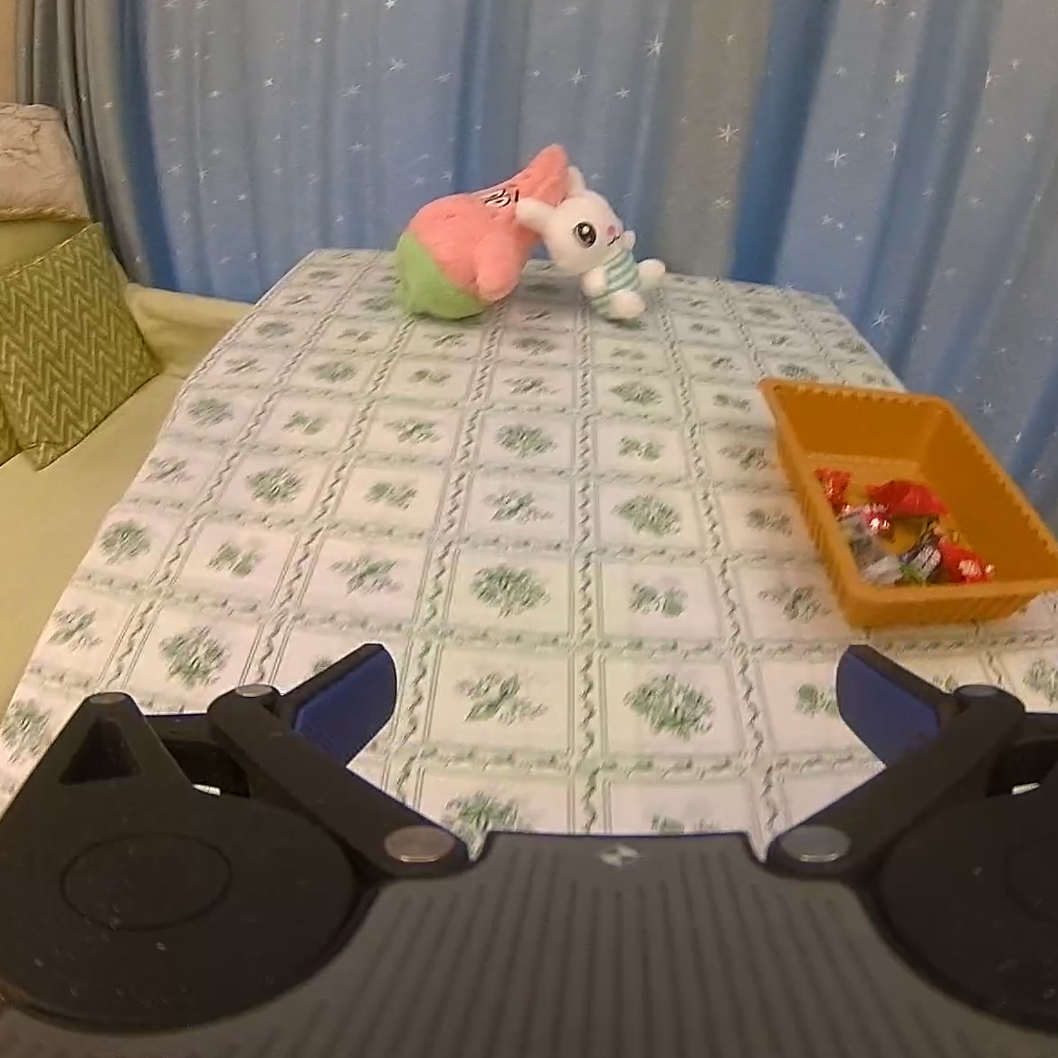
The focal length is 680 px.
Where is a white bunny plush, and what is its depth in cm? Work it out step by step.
Location: (583, 234)
Endpoints: (556, 205), (646, 304)
Size in the image = sqrt((646 - 556)^2 + (304 - 205)^2) = 134 px
True size: about 15.4 cm
Distance from the camera = focal length * true size / size in the image = 680 * 15.4 / 134 = 78.1 cm
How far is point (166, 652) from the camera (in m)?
0.35
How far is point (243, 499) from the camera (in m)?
0.47
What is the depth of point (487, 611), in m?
0.43
